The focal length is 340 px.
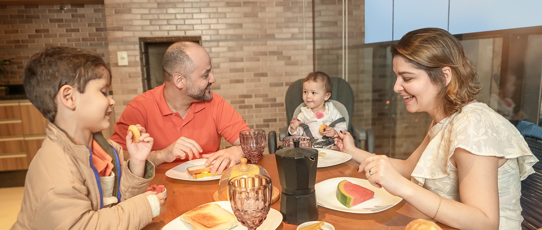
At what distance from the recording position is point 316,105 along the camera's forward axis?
321 cm

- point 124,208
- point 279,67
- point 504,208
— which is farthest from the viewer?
point 279,67

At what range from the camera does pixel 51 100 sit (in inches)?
42.6

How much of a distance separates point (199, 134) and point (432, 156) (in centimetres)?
144

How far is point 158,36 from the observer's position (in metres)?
4.41

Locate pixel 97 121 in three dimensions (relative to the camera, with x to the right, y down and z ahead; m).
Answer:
(-0.59, 0.02, 1.18)

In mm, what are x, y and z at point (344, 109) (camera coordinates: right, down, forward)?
(681, -55, 3188)

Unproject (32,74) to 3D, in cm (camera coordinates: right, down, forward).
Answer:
(-74, -12, 107)

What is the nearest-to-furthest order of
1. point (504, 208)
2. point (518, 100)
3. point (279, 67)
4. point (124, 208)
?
point (124, 208), point (504, 208), point (518, 100), point (279, 67)

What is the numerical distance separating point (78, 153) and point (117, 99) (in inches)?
146

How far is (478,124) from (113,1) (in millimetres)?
4318

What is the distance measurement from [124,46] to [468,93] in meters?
4.12

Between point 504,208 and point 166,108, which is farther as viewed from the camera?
point 166,108

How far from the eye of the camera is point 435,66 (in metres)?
1.30

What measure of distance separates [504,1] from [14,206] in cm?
478

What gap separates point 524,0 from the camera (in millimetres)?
1863

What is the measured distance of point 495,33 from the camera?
6.98 ft

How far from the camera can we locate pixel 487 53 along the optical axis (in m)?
2.22

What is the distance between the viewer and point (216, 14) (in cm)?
444

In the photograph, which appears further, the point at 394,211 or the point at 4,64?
the point at 4,64

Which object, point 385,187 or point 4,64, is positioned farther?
point 4,64

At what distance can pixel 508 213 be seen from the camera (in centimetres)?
129

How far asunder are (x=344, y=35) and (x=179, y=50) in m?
2.27
